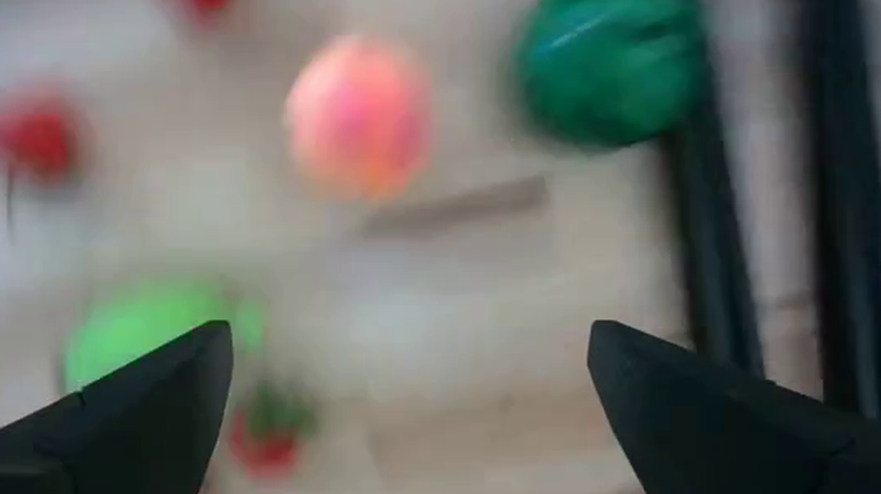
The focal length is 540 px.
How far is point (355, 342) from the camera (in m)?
0.246
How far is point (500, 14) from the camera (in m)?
0.216
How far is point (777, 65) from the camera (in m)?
0.214
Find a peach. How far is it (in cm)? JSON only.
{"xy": [357, 116], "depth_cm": 18.4}
